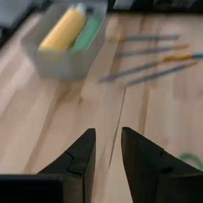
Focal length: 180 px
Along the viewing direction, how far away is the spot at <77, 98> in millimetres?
approximately 364 millimetres
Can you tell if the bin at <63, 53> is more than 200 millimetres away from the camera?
yes
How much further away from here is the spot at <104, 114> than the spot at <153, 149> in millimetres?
approximately 259 millimetres
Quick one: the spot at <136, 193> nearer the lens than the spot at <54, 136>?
yes
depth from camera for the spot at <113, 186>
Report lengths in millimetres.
approximately 258 millimetres
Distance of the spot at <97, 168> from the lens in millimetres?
approximately 275 millimetres
